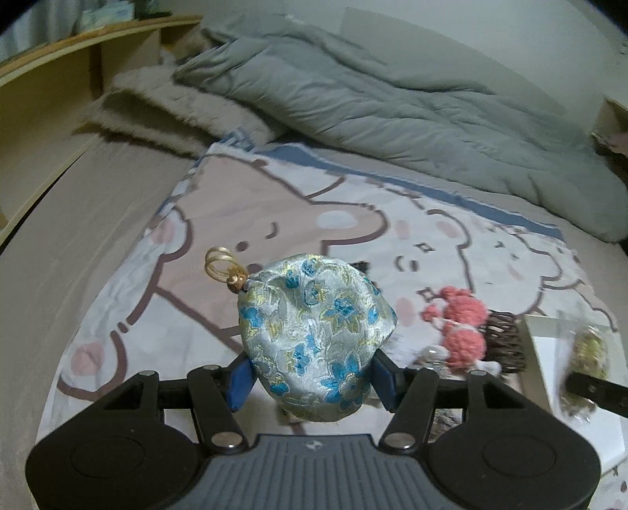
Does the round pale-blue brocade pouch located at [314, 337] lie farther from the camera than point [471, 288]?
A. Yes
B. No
B
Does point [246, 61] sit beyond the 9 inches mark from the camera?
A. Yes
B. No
A
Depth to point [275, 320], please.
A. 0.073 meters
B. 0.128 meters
B
